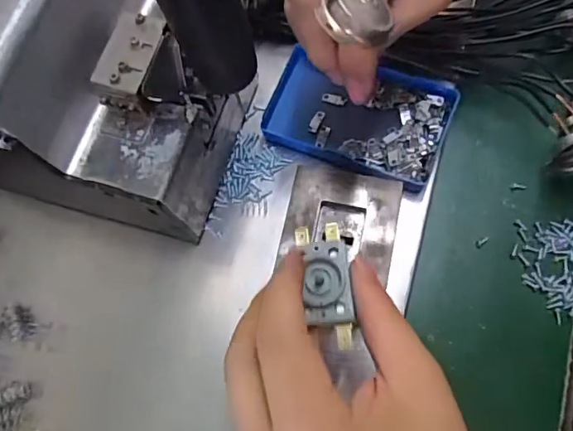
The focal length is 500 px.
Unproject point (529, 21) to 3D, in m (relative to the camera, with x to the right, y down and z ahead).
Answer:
(0.159, -0.127, 0.328)

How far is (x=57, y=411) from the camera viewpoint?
30.9 centimetres

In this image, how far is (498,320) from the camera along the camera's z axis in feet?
1.027

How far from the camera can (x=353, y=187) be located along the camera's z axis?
11.73 inches

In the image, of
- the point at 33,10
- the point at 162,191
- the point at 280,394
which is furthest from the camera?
the point at 162,191

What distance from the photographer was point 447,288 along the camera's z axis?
0.324 metres

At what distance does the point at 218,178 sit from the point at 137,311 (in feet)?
0.332

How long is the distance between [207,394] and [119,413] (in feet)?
0.192

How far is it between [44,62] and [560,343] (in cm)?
33.4

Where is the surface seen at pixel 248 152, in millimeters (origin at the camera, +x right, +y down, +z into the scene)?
(-25, -42, 338)

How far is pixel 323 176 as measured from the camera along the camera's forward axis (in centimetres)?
30.3

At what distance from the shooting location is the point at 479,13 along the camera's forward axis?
1.058 feet

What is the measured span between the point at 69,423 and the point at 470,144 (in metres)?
0.318

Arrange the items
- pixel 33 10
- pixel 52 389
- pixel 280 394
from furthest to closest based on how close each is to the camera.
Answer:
pixel 52 389, pixel 33 10, pixel 280 394

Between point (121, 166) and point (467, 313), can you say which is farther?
point (467, 313)

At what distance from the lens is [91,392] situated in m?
0.312

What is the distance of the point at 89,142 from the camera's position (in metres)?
0.262

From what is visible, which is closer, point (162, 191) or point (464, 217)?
point (162, 191)

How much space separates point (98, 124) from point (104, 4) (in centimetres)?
6.0

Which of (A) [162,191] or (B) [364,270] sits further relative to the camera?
(A) [162,191]

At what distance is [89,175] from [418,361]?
0.182m

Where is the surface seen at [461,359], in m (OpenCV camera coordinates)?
(0.109, 0.089, 0.310)

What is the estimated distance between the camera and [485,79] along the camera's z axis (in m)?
0.332
